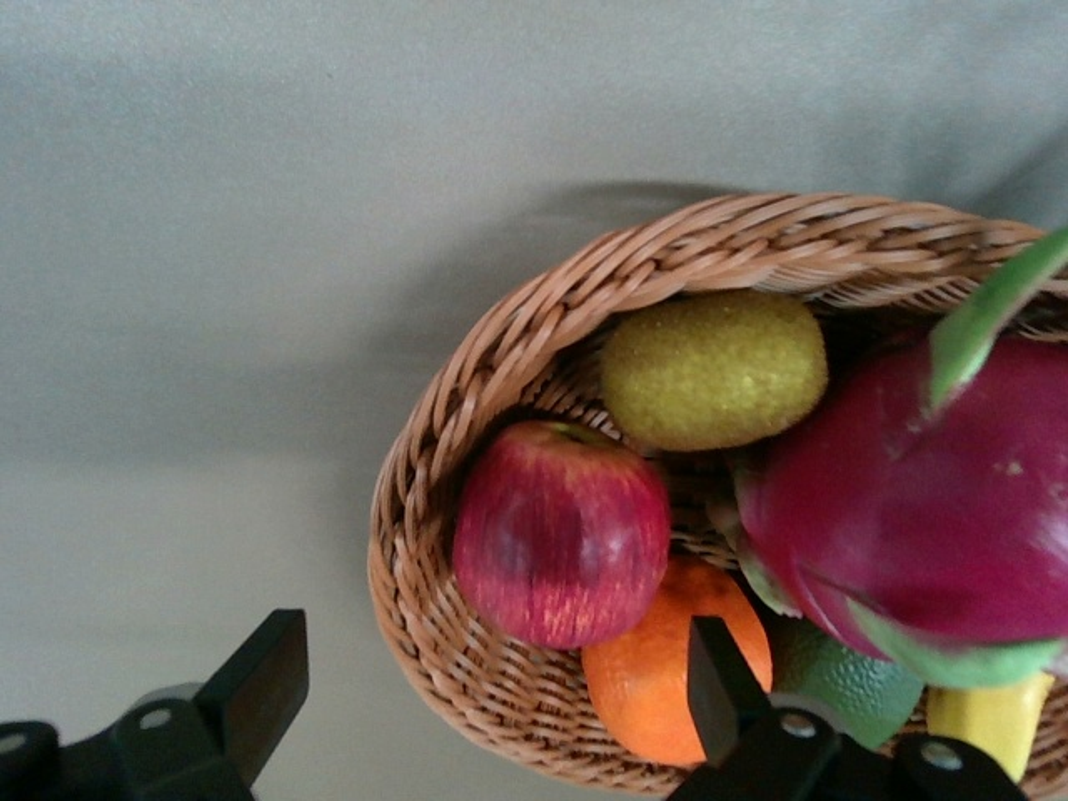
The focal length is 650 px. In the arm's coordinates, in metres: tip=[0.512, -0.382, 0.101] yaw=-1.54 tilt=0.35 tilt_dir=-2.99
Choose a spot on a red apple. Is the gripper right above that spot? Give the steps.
Red apple: at (561, 533)
Where the gripper would land: (499, 581)
Gap right in the picture ~ 0.018 m
Gap up in the picture ~ 0.015 m
Picture right, in the arm's axes = (cos(yaw), sin(yaw)) = (cos(-1.54), sin(-1.54)) = (0.031, -1.000)
Picture up, in the arm's axes = (-sin(yaw), cos(yaw)) = (1.000, 0.031)
Move = gap right * picture right + gap up * picture up = 0.018 * (0.031, -1.000) + 0.015 * (1.000, 0.031) = (0.016, -0.018) m
Goal = tip + move = (0.512, -0.382) + (0.016, -0.018) = (0.528, -0.400) m
Length of the move = sqrt(0.016**2 + (-0.018)**2) = 0.024 m
Lined up (within 0.02 m)? 0.024 >= 0.02, so no
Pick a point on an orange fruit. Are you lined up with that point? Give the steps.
Orange fruit: at (668, 678)
Where the gripper would land: (499, 581)
Gap right in the picture ~ 0.055 m
Gap up in the picture ~ -0.054 m
Picture right, in the arm's axes = (cos(yaw), sin(yaw)) = (cos(-1.54), sin(-1.54)) = (0.031, -1.000)
Picture up, in the arm's axes = (-sin(yaw), cos(yaw)) = (1.000, 0.031)
Move = gap right * picture right + gap up * picture up = 0.055 * (0.031, -1.000) + (-0.054) * (1.000, 0.031) = (-0.052, -0.057) m
Goal = tip + move = (0.512, -0.382) + (-0.052, -0.057) = (0.460, -0.439) m
Length of the move = sqrt((-0.052)**2 + (-0.057)**2) = 0.077 m
Lined up (within 0.02 m)? 0.077 >= 0.02, so no
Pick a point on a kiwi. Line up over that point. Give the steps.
Kiwi: at (715, 369)
Where the gripper would land: (499, 581)
Gap right in the picture ~ 0.062 m
Gap up in the picture ~ 0.058 m
Picture right, in the arm's axes = (cos(yaw), sin(yaw)) = (cos(-1.54), sin(-1.54)) = (0.031, -1.000)
Picture up, in the arm's axes = (-sin(yaw), cos(yaw)) = (1.000, 0.031)
Move = gap right * picture right + gap up * picture up = 0.062 * (0.031, -1.000) + 0.058 * (1.000, 0.031) = (0.060, -0.060) m
Goal = tip + move = (0.512, -0.382) + (0.060, -0.060) = (0.572, -0.442) m
Length of the move = sqrt(0.060**2 + (-0.060)**2) = 0.085 m
Lined up to begin with (within 0.02 m)? 0.085 >= 0.02, so no
